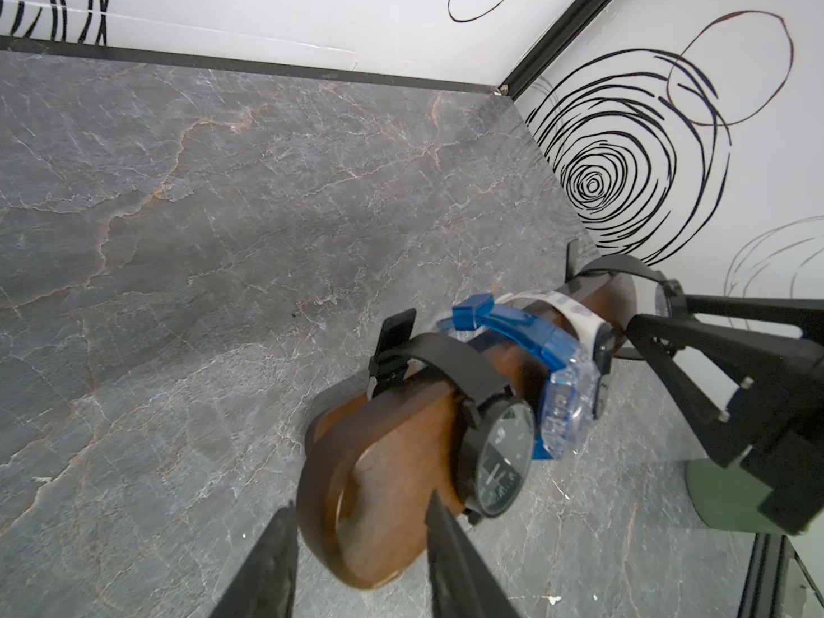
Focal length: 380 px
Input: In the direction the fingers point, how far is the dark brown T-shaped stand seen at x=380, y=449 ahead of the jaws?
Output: ~22 millimetres.
